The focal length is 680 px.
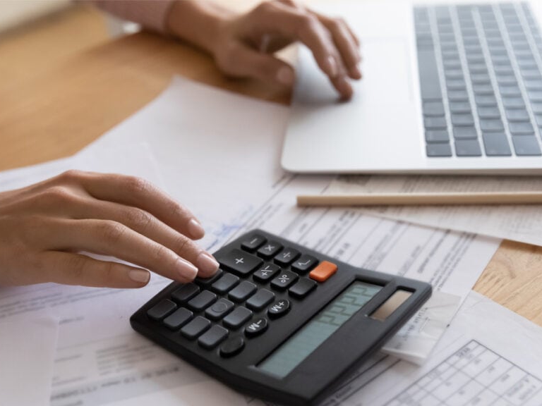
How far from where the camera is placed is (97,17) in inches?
106

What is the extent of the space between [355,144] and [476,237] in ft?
0.58

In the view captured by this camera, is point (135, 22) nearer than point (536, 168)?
No

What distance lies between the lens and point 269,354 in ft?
1.48

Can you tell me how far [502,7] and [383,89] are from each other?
0.85 feet

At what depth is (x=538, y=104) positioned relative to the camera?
0.70 meters

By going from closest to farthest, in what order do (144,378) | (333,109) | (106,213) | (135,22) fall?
(144,378) < (106,213) < (333,109) < (135,22)

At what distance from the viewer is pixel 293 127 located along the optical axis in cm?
74

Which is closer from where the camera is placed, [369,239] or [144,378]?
[144,378]

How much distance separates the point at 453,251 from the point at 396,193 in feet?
0.30

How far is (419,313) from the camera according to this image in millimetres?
494

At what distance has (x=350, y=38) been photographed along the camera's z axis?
0.83 metres

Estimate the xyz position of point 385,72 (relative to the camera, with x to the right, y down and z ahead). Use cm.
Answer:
(14, -16, 82)

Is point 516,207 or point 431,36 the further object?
point 431,36

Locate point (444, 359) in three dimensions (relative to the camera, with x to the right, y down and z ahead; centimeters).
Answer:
(12, 11, 46)

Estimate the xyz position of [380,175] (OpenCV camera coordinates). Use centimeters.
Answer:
(11, -3, 67)

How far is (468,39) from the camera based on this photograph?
2.80 ft

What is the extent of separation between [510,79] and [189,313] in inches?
18.4

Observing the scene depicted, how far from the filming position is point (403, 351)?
462 mm

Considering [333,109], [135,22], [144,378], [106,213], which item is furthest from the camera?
[135,22]

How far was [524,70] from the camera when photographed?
30.2 inches

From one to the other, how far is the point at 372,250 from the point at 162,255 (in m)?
0.18

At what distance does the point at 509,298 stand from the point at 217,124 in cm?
40
